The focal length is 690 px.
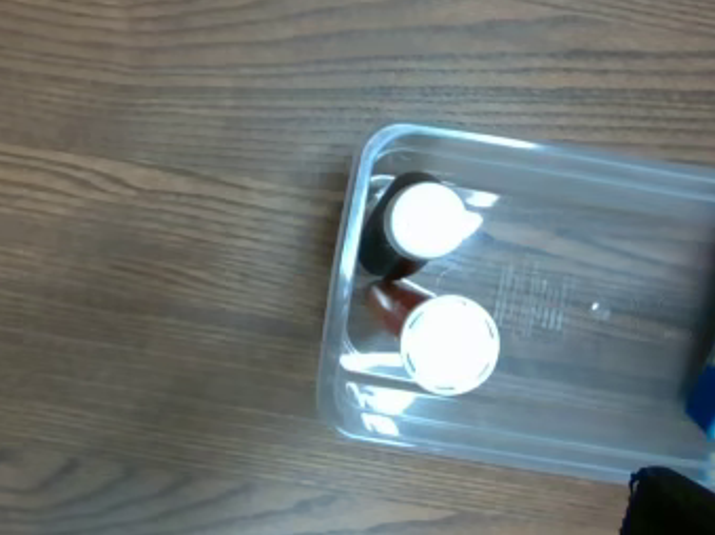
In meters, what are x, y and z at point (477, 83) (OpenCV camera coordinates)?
(0.065, -0.102, 0.382)

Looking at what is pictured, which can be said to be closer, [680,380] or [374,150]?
[374,150]

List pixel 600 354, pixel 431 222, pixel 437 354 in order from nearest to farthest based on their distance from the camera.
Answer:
1. pixel 437 354
2. pixel 431 222
3. pixel 600 354

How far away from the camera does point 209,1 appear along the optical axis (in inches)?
14.14

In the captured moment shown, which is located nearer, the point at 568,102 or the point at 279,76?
the point at 279,76

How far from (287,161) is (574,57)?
17.0 centimetres

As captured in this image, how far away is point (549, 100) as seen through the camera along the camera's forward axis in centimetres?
38.8

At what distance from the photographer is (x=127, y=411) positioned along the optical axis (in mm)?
361

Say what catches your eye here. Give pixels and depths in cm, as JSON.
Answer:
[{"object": "container", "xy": [338, 394], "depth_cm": 37.5}]

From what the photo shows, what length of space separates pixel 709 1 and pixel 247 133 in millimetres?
272

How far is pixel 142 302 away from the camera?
360 mm

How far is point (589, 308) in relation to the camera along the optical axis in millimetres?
396

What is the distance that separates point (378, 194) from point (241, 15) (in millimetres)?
148

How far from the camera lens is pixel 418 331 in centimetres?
23.9

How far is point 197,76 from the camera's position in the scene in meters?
0.360

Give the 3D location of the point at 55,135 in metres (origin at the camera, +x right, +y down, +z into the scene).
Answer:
(-0.161, -0.070, 0.350)

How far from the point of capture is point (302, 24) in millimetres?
367

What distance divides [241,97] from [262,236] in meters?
0.076
